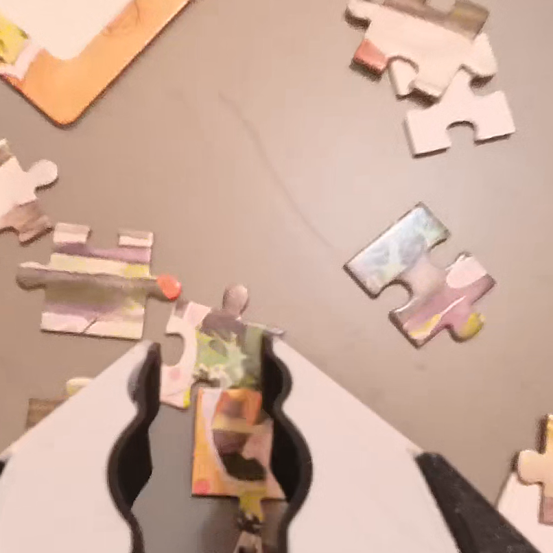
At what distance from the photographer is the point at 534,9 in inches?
8.33

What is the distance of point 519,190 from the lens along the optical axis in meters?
0.19

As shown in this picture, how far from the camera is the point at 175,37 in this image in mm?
199

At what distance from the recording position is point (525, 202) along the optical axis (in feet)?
0.62

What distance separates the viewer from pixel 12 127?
184 millimetres

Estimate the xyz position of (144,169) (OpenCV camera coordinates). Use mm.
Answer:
(-44, -31, 184)

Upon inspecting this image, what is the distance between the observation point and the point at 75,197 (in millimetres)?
179

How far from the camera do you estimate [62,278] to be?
0.552ft

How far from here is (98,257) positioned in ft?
0.56

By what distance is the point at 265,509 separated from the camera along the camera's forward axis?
15.1cm
